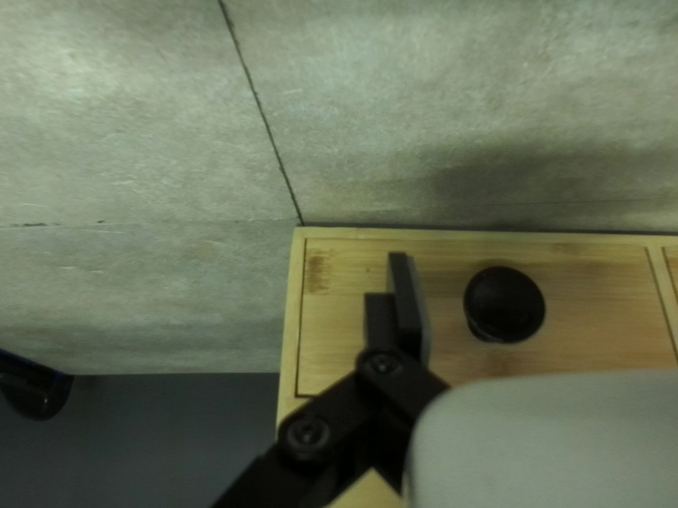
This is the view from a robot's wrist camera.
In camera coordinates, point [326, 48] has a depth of 5.7 in.
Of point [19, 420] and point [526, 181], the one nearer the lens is point [526, 181].
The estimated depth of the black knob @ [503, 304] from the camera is 7.8 in.
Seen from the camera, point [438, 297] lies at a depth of 8.4 in.
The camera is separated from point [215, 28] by 5.5 in.
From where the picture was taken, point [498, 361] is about 7.9 in away.
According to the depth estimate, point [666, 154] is 7.2 in from the camera.
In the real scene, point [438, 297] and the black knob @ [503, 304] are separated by 1.1 in, point to point.
